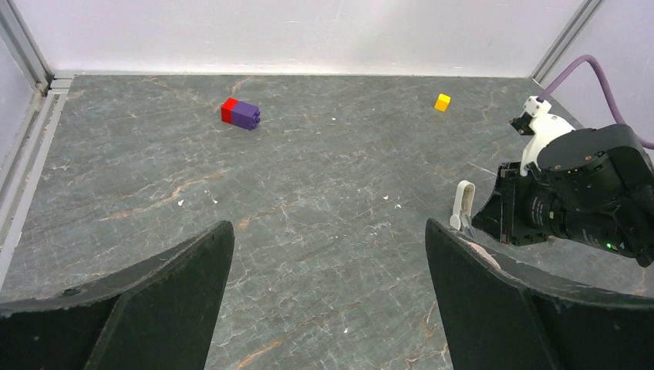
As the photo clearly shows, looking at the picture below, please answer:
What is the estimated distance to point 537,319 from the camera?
6.8 centimetres

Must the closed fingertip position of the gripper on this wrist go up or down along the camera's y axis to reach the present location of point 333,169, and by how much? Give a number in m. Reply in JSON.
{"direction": "up", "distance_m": 0.047}

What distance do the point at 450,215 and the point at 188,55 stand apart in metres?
0.587

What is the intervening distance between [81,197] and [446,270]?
1.671ft

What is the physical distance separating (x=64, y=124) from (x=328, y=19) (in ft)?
1.684

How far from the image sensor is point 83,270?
393 mm

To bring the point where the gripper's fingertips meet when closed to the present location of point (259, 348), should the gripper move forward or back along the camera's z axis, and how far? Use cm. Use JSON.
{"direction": "forward", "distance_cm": 22.5}

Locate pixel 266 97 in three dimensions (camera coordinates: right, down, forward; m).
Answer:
(-0.131, -0.176, 0.661)

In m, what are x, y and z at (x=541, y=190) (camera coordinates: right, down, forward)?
(0.229, 0.005, 0.362)

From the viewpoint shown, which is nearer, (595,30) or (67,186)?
(67,186)

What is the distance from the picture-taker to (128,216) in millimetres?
448

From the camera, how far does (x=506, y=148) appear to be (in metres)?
0.696

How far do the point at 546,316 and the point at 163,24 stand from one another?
0.728m

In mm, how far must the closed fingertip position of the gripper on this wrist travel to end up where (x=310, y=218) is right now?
351

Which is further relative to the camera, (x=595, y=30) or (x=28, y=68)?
(x=595, y=30)

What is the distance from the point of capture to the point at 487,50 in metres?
0.850

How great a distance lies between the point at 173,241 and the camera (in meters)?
0.437

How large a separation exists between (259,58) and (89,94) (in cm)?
32.2

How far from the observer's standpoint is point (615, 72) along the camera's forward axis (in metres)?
0.771

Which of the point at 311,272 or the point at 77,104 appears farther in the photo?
the point at 77,104

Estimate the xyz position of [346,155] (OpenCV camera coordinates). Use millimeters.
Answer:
(26, -55, 596)

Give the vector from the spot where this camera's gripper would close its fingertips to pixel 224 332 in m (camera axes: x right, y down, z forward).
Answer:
(-0.121, 0.149, 0.229)

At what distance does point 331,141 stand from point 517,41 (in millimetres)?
609

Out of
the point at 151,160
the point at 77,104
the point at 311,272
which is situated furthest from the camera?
the point at 77,104

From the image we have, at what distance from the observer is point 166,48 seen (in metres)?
0.645

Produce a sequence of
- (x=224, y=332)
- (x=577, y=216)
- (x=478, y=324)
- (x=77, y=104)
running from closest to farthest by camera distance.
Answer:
(x=478, y=324), (x=577, y=216), (x=224, y=332), (x=77, y=104)

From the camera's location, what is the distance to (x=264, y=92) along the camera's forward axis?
670mm
